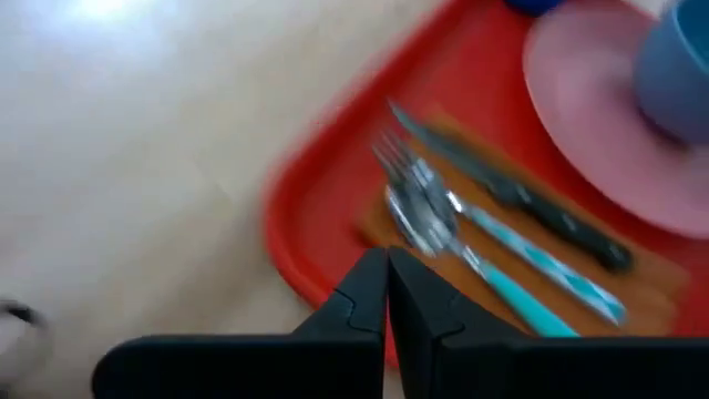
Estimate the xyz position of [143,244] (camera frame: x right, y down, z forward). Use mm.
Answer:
(-141, 27, 235)

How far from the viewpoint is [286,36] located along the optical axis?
1.081ft

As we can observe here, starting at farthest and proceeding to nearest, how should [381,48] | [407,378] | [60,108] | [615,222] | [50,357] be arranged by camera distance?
1. [381,48]
2. [615,222]
3. [60,108]
4. [50,357]
5. [407,378]

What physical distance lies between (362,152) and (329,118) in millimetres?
42

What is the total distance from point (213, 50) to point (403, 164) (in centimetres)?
19.2

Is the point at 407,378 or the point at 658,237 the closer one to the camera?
the point at 407,378

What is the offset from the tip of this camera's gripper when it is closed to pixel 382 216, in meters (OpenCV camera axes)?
(0.009, -0.009, 0.152)

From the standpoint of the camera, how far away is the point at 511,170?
296 mm

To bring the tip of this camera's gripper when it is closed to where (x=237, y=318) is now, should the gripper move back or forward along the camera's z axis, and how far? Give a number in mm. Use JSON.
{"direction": "forward", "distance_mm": 117}

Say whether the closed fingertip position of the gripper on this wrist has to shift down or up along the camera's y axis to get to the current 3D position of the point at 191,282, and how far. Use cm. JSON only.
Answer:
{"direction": "down", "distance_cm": 3.2}

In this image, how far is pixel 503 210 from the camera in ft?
0.914

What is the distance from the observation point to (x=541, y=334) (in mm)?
238

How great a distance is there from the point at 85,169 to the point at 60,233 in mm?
47

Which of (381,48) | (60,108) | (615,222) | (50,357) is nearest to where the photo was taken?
(50,357)

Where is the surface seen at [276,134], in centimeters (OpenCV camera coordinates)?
(-6.4, -5.4, 28.5)

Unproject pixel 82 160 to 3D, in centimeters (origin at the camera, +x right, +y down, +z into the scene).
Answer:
(-19.3, -3.0, 25.0)

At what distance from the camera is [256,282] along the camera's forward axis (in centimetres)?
23.8

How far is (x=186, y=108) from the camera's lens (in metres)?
0.281

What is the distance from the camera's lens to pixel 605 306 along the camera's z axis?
25.3cm

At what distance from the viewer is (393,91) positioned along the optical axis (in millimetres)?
309

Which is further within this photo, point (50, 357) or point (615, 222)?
point (615, 222)

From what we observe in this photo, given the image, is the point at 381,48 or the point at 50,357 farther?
the point at 381,48

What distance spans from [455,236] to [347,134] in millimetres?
112

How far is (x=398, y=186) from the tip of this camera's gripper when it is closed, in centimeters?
16.7

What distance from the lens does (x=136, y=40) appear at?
0.299 metres

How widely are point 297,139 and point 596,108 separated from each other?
295 mm

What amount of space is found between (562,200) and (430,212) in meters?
0.119
